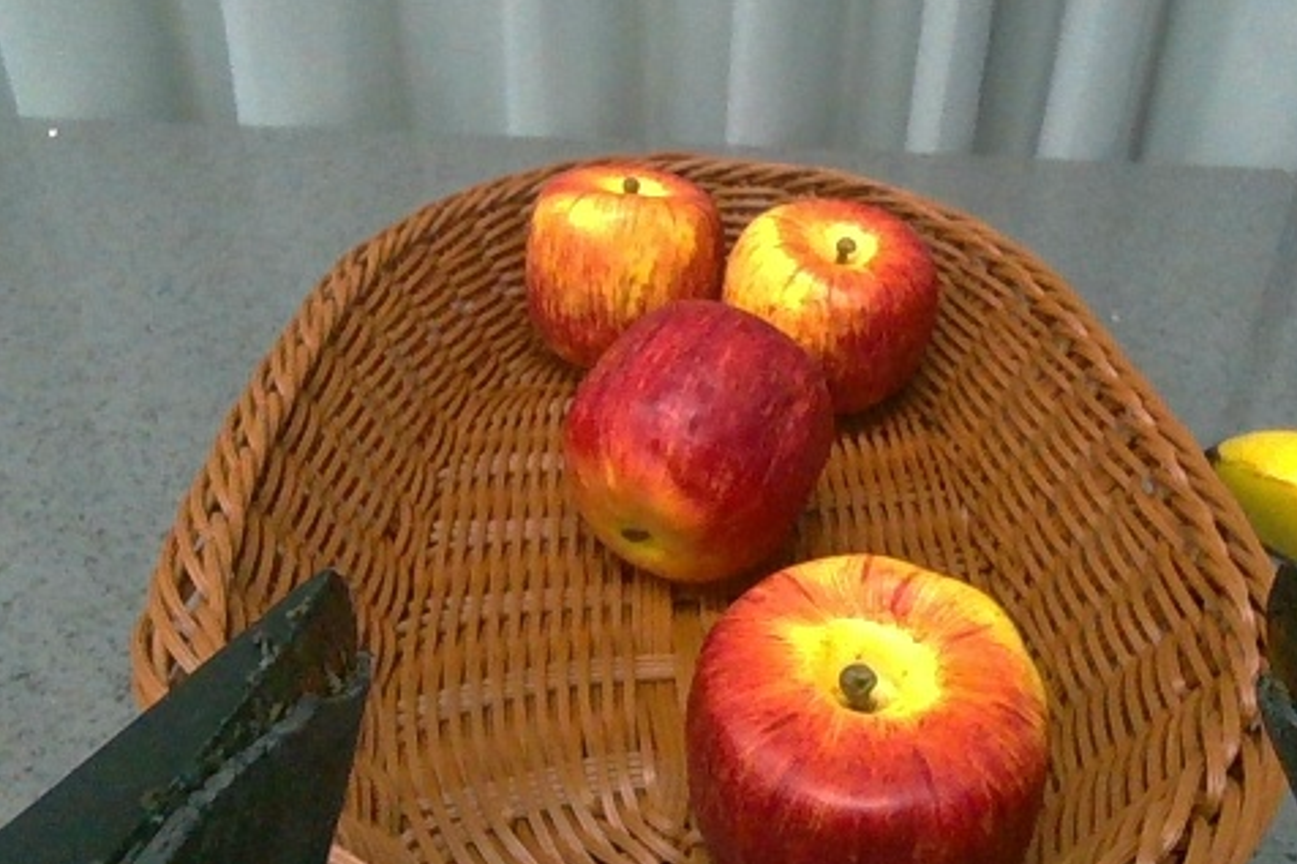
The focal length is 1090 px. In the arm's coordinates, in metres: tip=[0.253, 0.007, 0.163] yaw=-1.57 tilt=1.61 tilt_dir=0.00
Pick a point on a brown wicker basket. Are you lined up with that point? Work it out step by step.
Brown wicker basket: at (516, 849)
Where the gripper would land if lowered vertically: below the image
Offset right in the image ≈ -0.040 m
Offset up in the image ≈ 0.074 m
Image right, in the arm's axes = (cos(yaw), sin(yaw)) = (cos(-1.57), sin(-1.57)) = (0.001, -1.000)
Image up, in the arm's axes = (-sin(yaw), cos(yaw)) = (1.000, 0.001)
Move = offset right × image right + offset up × image up = -0.040 × (0.001, -1.000) + 0.074 × (1.000, 0.001) = (0.074, 0.040) m
New position = tip + move = (0.253, 0.007) + (0.074, 0.040) = (0.327, 0.047) m
Distance to move = √(0.074² + 0.040²) = 0.084 m
Lined up (within 0.02 m)? 0.084 ≥ 0.02, so no
